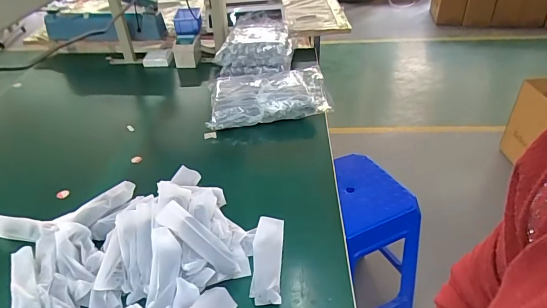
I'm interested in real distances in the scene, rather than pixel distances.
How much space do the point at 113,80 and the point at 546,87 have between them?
2263 mm

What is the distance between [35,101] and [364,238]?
38.45 inches

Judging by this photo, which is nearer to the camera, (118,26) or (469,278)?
(469,278)

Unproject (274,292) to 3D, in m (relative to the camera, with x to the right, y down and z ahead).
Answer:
(0.001, 0.212, 0.593)

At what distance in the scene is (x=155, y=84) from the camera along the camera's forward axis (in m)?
1.384

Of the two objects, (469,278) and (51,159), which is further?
(51,159)

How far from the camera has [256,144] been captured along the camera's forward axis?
1.089 m

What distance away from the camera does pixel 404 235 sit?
42.52 inches

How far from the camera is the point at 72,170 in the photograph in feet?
3.926

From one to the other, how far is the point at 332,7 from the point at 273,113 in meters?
0.857

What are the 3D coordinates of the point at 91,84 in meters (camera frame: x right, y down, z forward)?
(-0.648, -0.249, 1.382)

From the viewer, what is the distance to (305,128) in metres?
1.087

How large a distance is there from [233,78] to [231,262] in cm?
62.6

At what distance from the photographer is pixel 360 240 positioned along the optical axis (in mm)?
1003

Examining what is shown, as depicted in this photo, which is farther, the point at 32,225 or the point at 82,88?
the point at 82,88

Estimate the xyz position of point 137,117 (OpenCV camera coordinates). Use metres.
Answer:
(-0.417, -0.111, 1.189)

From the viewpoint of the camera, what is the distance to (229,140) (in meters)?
1.046

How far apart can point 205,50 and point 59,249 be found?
0.980m

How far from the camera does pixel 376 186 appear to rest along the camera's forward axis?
1.159 metres

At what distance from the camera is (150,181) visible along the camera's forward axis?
1.274m

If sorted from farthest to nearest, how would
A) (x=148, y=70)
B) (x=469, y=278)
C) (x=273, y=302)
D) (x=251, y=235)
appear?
(x=148, y=70), (x=251, y=235), (x=273, y=302), (x=469, y=278)

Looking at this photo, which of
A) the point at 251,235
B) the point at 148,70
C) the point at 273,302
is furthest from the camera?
the point at 148,70

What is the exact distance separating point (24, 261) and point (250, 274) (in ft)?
1.257
